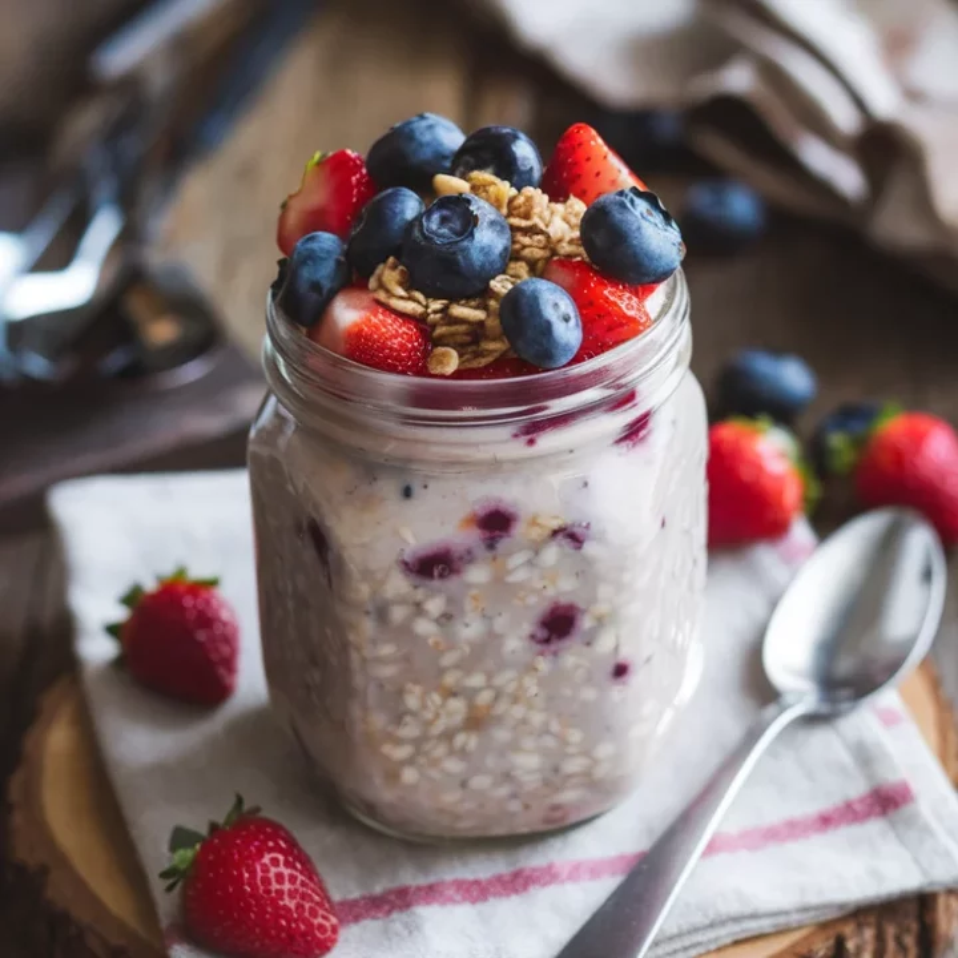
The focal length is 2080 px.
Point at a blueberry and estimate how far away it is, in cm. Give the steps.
Location: (457, 246)
Edges: (411, 282), (499, 213)
Apparent size = √((499 - 411)² + (282 - 213)²) = 112 px
True size ≈ 1.9 cm
Depth = focal length × true size / apparent size = 2080 × 1.9 / 112 = 35.3 cm
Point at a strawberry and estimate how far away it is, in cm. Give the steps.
Location: (180, 639)
Edges: (139, 586), (225, 699)
Apparent size = √((225 - 139)² + (699 - 586)²) = 142 px
True size ≈ 3.1 cm
Depth = focal length × true size / apparent size = 2080 × 3.1 / 142 = 45.4 cm
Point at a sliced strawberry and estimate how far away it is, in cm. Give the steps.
Location: (371, 334)
Edges: (323, 314), (427, 357)
Apparent size = √((427 - 323)² + (357 - 314)²) = 113 px
True size ≈ 1.9 cm
Depth = focal length × true size / apparent size = 2080 × 1.9 / 113 = 35.0 cm
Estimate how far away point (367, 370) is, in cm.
35.9
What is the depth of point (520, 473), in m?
0.36
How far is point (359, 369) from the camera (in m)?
0.36
